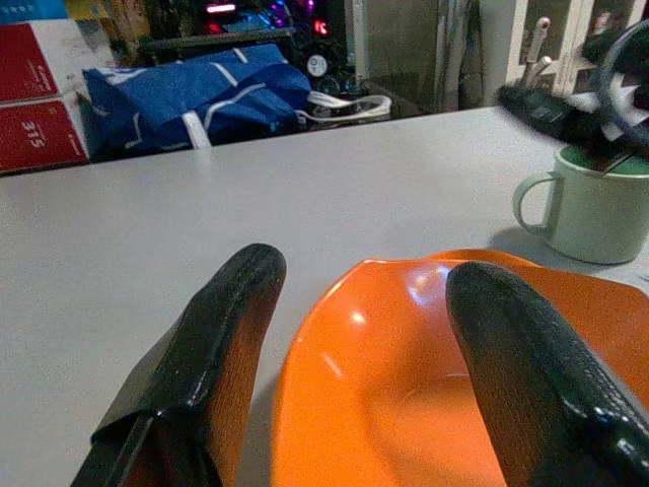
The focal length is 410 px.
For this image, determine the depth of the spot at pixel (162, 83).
around 655 mm
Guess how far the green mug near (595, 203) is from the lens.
around 314 mm
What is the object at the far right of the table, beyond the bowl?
It is a mug with some dark items above it.
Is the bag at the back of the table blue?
Yes, the bag is blue.
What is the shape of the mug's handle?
Curved, like a loop
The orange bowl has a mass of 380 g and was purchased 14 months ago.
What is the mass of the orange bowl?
380 g
